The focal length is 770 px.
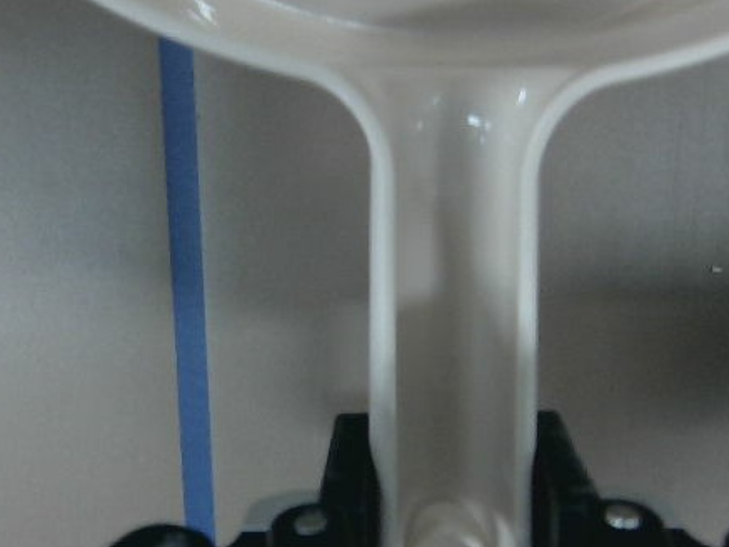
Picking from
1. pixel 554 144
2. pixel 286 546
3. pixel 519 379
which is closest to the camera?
pixel 286 546

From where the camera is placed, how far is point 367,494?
5.13 inches

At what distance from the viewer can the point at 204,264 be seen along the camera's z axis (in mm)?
248

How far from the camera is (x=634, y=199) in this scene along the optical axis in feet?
0.786

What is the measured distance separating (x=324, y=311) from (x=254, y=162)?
0.052 meters

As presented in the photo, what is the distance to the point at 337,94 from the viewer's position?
14.0 cm

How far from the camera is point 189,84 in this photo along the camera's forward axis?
242mm

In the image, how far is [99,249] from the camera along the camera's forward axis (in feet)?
0.817

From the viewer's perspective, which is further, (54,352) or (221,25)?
(54,352)

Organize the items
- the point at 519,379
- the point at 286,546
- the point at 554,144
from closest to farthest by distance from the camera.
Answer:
the point at 286,546, the point at 519,379, the point at 554,144

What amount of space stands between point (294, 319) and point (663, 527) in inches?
6.24

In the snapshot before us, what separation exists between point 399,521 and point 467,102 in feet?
0.263

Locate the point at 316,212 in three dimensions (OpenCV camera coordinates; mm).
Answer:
(-15, -19, 244)

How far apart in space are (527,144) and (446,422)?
0.056 m

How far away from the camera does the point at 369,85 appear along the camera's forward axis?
14.3cm

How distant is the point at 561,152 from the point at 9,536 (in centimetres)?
22.0

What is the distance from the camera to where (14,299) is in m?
0.253

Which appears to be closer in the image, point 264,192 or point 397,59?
point 397,59

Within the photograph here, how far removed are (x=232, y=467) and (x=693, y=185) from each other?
17.3 cm

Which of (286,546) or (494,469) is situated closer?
(286,546)

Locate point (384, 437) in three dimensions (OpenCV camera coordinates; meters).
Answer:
(0.004, 0.031, 0.145)

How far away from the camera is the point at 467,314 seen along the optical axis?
5.80 inches

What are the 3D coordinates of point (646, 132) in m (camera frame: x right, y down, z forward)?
(0.088, -0.044, 0.237)
